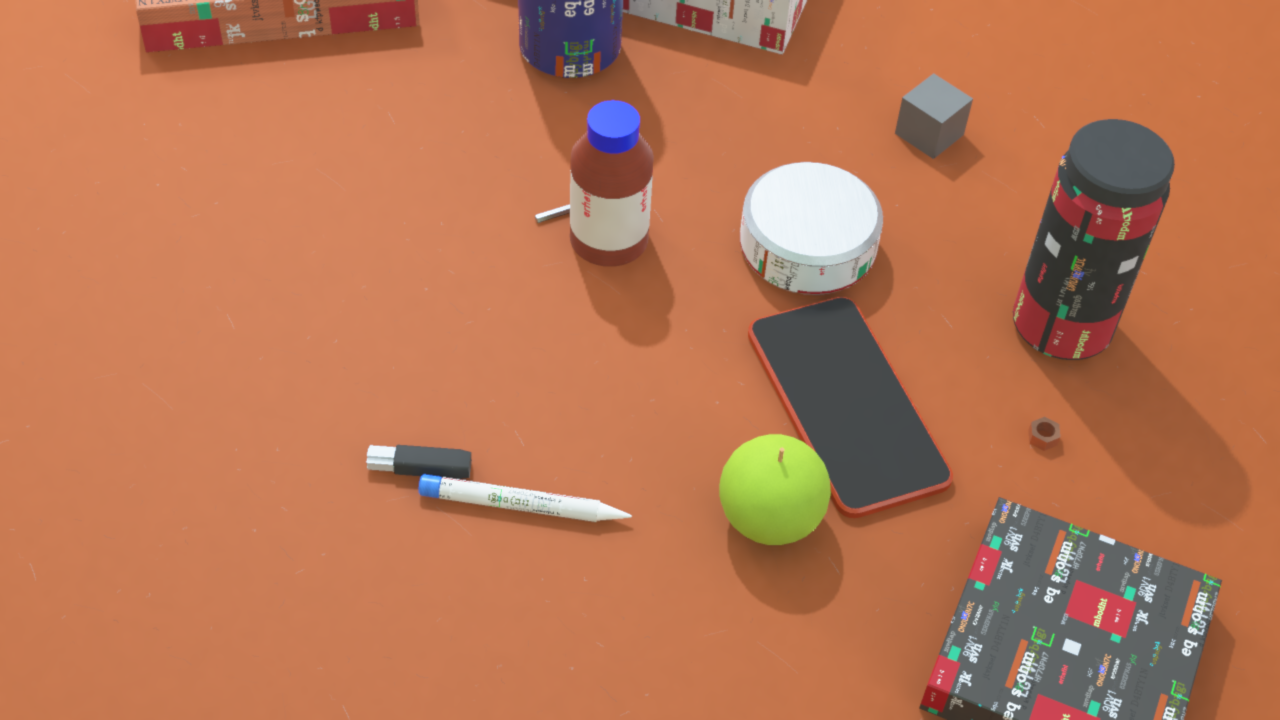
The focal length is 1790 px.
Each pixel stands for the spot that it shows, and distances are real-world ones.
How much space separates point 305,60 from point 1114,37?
0.556 metres

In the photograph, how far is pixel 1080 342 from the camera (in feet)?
3.434

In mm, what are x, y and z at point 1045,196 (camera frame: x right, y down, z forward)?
(260, -105, 1150)

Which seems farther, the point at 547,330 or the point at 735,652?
the point at 547,330

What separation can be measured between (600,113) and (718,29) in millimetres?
219

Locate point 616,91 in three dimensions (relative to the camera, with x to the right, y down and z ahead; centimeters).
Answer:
(-1.6, -17.9, 119.3)

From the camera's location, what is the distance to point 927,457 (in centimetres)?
101.0

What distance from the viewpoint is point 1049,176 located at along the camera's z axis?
116.1 centimetres

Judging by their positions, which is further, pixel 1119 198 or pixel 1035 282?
pixel 1035 282

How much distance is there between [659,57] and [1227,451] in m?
0.453

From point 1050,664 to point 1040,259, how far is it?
0.240 m

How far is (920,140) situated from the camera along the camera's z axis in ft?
3.822

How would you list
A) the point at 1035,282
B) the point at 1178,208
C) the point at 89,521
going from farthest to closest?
1. the point at 1178,208
2. the point at 1035,282
3. the point at 89,521

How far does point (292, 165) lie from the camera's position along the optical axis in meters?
1.140

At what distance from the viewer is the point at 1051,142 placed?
1180 millimetres

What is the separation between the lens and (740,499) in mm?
947

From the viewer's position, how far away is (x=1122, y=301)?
1029mm

